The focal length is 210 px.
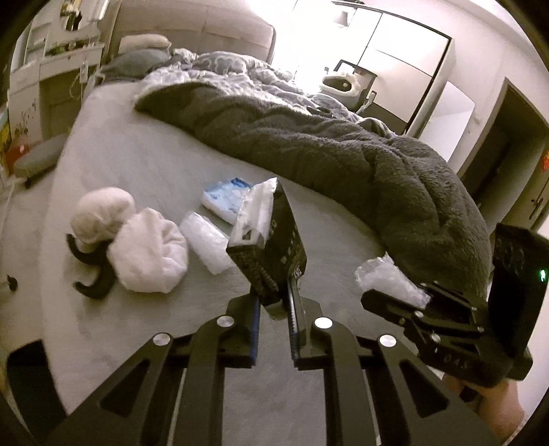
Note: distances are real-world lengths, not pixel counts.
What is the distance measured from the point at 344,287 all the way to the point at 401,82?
82.82 inches

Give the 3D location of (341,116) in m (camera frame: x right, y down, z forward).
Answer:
(0.374, -0.596, 1.045)

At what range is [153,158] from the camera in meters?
0.29

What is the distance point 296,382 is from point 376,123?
842mm

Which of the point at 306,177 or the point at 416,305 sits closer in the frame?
the point at 416,305

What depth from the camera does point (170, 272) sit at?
0.478 feet

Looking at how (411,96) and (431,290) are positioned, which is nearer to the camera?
(431,290)

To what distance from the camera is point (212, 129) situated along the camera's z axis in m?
0.34

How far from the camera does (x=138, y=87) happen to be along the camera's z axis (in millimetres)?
480

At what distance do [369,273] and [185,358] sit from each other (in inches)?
5.37

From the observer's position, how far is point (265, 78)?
3.927ft

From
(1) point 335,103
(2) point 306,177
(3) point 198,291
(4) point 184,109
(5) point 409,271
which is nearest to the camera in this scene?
(3) point 198,291

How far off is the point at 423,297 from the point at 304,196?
0.23m

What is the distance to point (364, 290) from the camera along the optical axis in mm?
151

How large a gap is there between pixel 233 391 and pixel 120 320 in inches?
4.06

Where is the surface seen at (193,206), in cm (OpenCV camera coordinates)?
(-9.6, -2.1, 24.1)

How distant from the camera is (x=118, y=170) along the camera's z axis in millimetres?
243

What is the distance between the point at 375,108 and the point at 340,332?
2.15 m

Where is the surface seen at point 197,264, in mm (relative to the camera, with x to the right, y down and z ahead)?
(-72, 39, 187)

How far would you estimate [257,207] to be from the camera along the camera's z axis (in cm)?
9.8

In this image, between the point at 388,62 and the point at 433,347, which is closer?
the point at 433,347

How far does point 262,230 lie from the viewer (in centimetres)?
9.1

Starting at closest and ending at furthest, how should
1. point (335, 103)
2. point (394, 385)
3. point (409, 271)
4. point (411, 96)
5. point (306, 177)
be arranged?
point (394, 385), point (409, 271), point (306, 177), point (335, 103), point (411, 96)
